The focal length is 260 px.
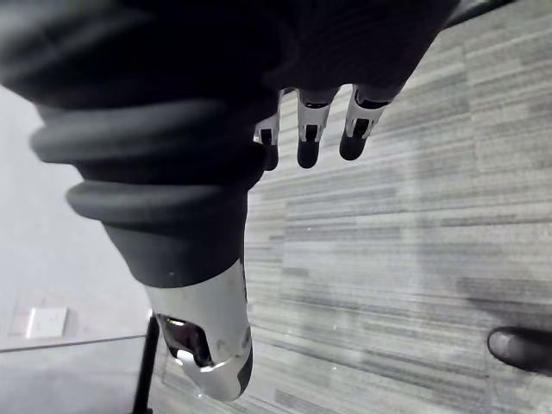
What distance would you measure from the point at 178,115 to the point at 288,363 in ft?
2.557

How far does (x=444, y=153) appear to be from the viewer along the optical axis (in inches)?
22.12

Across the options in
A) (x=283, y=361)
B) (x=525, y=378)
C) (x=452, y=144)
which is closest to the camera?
(x=525, y=378)

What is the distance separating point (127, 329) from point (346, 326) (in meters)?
0.724

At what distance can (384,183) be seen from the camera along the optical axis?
628 millimetres

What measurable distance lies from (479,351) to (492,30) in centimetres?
65.7

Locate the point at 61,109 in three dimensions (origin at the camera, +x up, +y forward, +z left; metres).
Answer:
(0.017, 0.042, 0.034)

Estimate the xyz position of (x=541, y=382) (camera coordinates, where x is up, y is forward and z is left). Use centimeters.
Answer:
(-27.6, 41.2, -44.9)

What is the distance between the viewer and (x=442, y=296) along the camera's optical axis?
1.705ft

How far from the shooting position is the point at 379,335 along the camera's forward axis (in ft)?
1.893

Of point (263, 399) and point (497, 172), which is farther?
point (263, 399)

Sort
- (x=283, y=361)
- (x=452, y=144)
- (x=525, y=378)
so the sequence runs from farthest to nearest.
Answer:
(x=283, y=361) > (x=452, y=144) > (x=525, y=378)

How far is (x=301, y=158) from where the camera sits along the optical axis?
0.591 feet

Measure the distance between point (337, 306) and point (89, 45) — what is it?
688mm

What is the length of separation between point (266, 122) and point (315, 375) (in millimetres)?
700

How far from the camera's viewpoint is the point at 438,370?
1.651ft

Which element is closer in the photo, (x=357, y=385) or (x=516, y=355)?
(x=516, y=355)

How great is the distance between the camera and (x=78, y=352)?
76.8 cm

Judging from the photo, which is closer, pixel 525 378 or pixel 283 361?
pixel 525 378

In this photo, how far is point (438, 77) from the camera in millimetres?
599

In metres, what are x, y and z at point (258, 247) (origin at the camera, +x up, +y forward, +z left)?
(-0.103, 0.839, 0.037)

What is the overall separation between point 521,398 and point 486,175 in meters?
0.399

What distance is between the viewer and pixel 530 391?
1.373 ft
